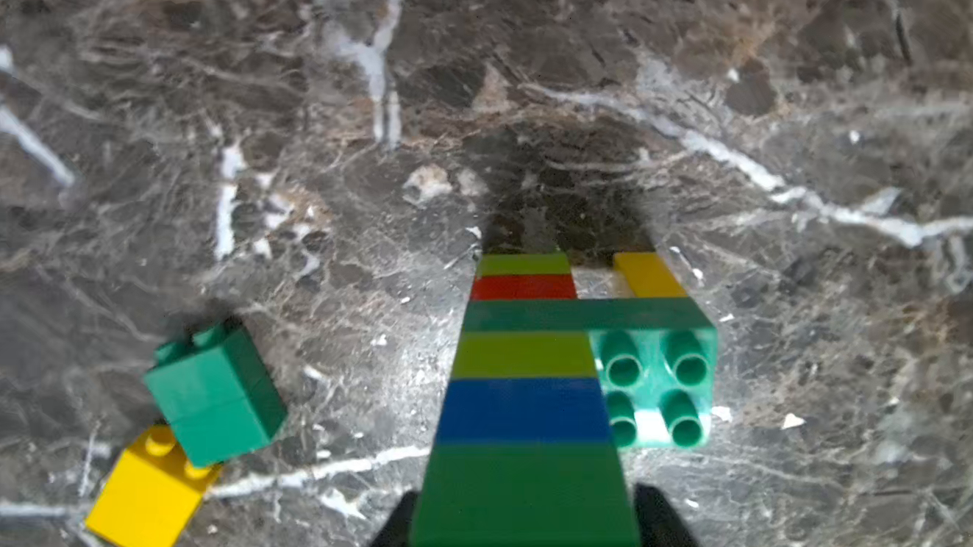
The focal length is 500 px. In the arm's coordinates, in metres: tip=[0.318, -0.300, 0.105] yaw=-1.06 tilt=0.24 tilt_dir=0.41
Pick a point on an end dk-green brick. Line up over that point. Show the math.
End dk-green brick: at (520, 534)
Where the gripper would land: (517, 314)
Gap right in the picture ~ -0.001 m
Gap up in the picture ~ 0.018 m, ignoring height (the point only appears below the landing spot because of the viewpoint)
Picture right, in the arm's axes = (cos(yaw), sin(yaw)) = (cos(-1.06), sin(-1.06)) = (0.489, -0.872)
Picture up, in the arm's axes = (-sin(yaw), cos(yaw)) = (0.872, 0.489)
Move = gap right * picture right + gap up * picture up = -0.001 * (0.489, -0.872) + 0.018 * (0.872, 0.489) = (0.015, 0.010) m
New position = tip + move = (0.318, -0.300) + (0.015, 0.010) = (0.333, -0.290) m
Distance to move = sqrt(0.015**2 + 0.010**2) = 0.018 m
Lined up before the move (within 0.02 m)? 0.018 < 0.02, so yes
